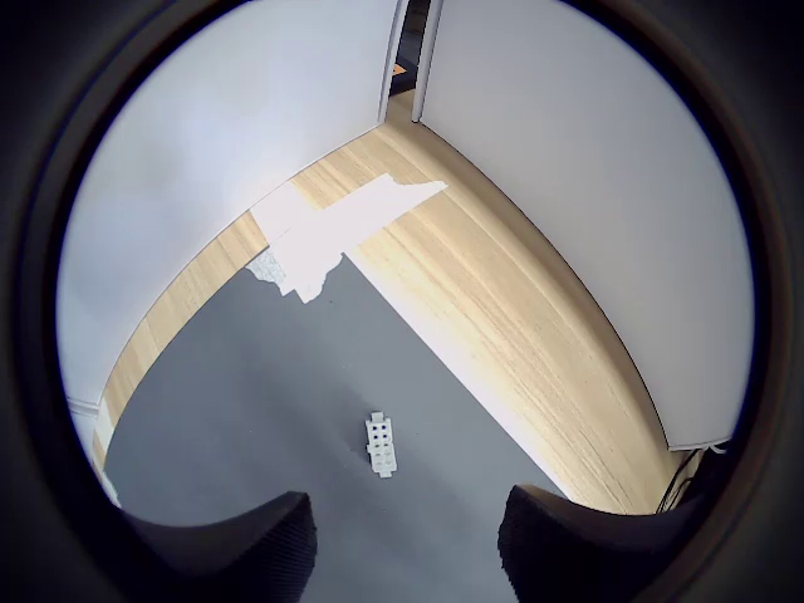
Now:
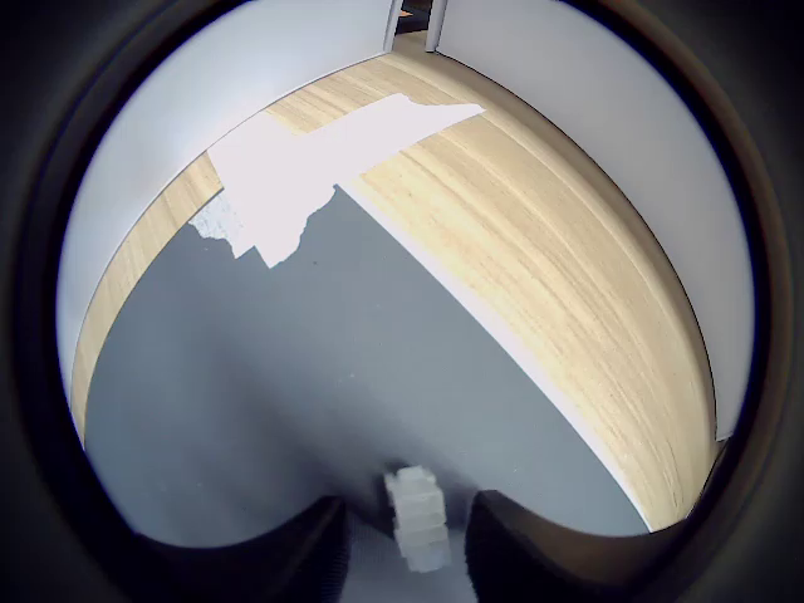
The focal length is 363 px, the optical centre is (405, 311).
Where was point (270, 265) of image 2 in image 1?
[304, 302]
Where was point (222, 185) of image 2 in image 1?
[267, 243]
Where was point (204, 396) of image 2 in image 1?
[262, 376]
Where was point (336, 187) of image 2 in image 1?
[342, 254]
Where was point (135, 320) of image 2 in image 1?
[204, 329]
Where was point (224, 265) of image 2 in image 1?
[272, 300]
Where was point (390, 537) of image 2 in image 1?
[367, 462]
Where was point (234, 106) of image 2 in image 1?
[268, 178]
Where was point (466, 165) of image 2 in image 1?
[425, 237]
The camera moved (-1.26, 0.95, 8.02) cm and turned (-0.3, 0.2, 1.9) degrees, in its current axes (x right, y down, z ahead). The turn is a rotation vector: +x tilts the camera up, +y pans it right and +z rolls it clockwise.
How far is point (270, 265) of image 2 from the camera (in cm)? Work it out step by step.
Match in image 1: (304, 302)
Lens distortion: too large to triangulate
Depth ≈ 9.8 cm
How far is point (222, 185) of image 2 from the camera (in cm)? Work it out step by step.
Match in image 1: (267, 243)
Lens distortion: too large to triangulate
Depth ≈ 10.5 cm
